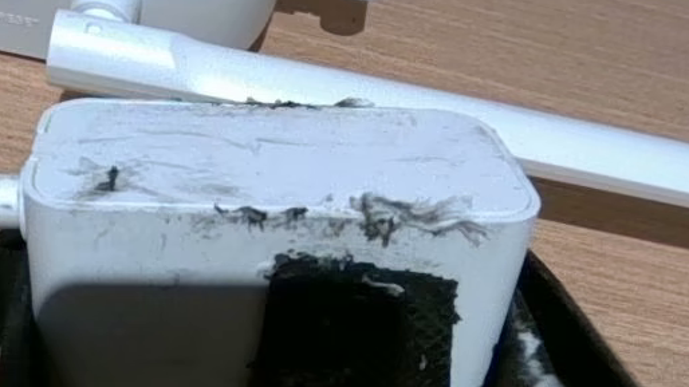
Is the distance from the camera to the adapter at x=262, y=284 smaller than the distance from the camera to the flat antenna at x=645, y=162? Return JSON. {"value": true}
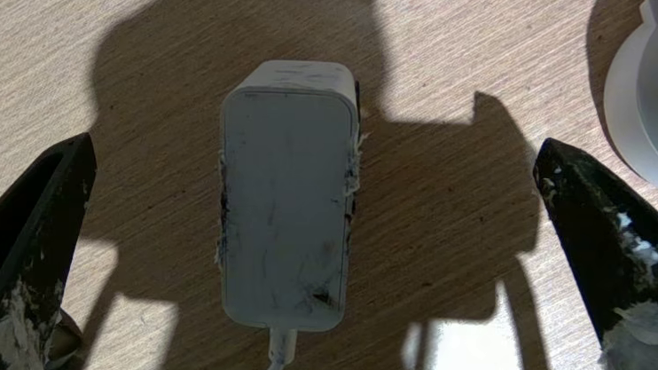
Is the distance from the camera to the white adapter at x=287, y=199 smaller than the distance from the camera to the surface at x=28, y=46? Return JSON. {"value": true}
